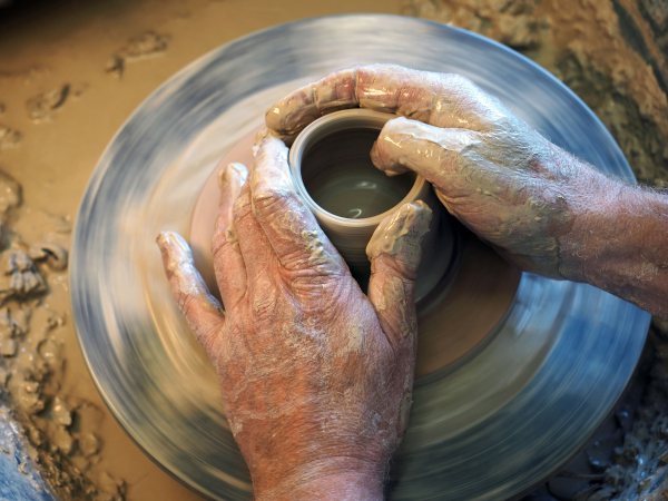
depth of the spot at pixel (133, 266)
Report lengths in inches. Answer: Looks like 16.7 in.
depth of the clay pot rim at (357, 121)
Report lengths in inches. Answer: Looks like 14.8 in.
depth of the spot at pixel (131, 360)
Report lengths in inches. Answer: Looks like 16.2 in.
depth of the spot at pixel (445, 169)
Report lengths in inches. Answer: Looks like 13.5 in.
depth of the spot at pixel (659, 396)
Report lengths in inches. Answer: Looks like 19.2 in.
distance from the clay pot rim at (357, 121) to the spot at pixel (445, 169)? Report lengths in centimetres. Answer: Best guess: 6.0 cm.
